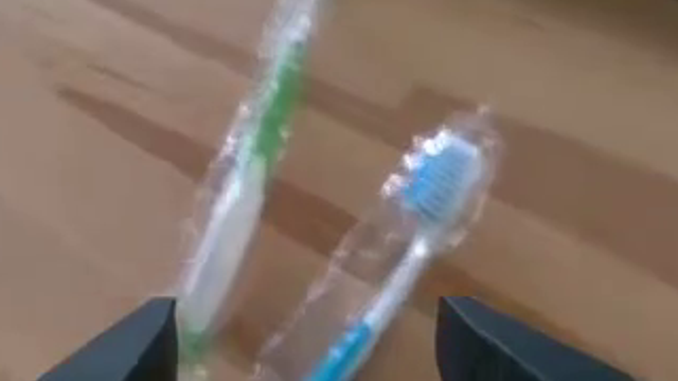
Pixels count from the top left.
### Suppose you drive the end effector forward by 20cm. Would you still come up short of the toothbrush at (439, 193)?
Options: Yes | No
No

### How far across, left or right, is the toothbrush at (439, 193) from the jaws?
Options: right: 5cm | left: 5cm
right: 5cm

